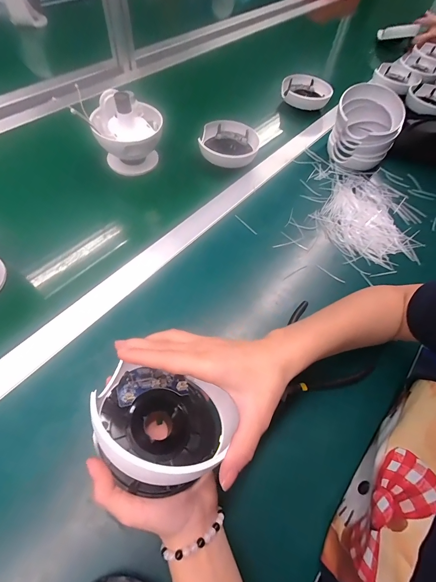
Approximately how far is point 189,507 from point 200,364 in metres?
0.110

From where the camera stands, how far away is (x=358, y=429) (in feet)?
1.136

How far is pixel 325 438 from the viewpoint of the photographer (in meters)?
0.345

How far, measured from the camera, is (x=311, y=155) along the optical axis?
23.16 inches

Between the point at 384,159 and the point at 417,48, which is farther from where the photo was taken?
the point at 417,48

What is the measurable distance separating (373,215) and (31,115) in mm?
723

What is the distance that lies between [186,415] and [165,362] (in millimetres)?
79

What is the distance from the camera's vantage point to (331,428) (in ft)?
1.139

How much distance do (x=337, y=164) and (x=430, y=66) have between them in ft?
1.728

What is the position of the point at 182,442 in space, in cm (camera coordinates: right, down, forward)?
(-3.1, 13.2, 25.0)

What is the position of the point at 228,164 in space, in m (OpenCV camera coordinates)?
(0.020, -0.235, 0.532)

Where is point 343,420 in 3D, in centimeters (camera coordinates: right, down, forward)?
(15.4, 15.8, 35.0)

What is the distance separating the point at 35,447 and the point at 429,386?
0.381 m

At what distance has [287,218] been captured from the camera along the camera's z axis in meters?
0.493

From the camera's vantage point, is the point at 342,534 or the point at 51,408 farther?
the point at 51,408

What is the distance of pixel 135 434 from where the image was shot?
0.239 m

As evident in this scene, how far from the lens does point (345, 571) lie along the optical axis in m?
0.225

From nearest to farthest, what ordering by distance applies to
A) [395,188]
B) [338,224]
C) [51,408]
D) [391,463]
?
1. [391,463]
2. [51,408]
3. [338,224]
4. [395,188]

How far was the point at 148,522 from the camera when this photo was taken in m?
0.204

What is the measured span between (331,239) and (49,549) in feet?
1.698

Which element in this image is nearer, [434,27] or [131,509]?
[131,509]

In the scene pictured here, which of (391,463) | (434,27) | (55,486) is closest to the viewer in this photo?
(391,463)

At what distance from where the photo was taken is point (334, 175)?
565 mm
